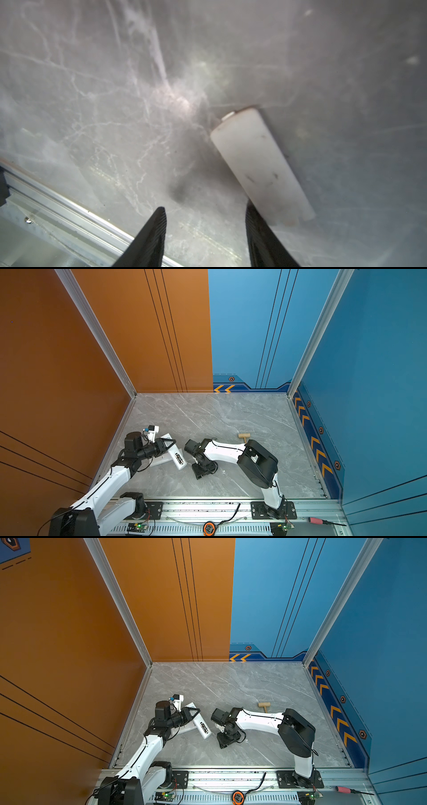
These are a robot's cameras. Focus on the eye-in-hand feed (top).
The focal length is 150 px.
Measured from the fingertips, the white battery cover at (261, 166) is 0.05 metres away.
